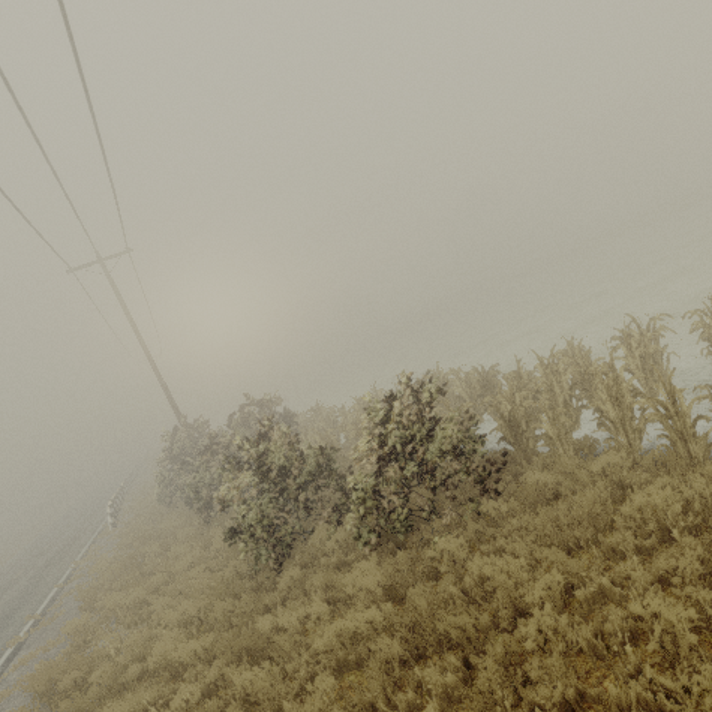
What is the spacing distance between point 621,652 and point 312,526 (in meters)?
7.76

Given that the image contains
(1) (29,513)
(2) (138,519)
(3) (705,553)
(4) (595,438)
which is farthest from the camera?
(1) (29,513)

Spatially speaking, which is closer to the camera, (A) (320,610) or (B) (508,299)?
(A) (320,610)

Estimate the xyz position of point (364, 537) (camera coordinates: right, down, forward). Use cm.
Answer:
(17, 314, 800)

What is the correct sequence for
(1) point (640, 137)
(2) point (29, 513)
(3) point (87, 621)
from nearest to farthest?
1. (3) point (87, 621)
2. (2) point (29, 513)
3. (1) point (640, 137)

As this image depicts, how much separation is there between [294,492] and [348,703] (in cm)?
566

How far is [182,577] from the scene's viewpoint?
1194 centimetres

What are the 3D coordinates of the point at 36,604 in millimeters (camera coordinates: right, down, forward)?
(-10984, 8673, 16584)

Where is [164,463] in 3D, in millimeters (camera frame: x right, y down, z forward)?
(-8752, 5070, 22278)

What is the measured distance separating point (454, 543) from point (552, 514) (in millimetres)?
1475

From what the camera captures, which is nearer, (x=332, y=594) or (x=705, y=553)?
(x=705, y=553)

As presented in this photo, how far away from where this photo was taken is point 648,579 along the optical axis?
486 cm

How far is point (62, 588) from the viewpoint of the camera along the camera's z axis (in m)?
17.7

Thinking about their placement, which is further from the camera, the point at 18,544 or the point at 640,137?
the point at 640,137

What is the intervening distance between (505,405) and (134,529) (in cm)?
1875

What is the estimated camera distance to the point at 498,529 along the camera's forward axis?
704 cm

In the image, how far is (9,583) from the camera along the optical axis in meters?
22.8

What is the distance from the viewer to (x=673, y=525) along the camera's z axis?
5.39m

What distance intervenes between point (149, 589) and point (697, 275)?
23.8 m

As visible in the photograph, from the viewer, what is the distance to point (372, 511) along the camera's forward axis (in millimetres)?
8003

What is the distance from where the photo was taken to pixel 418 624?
600 cm
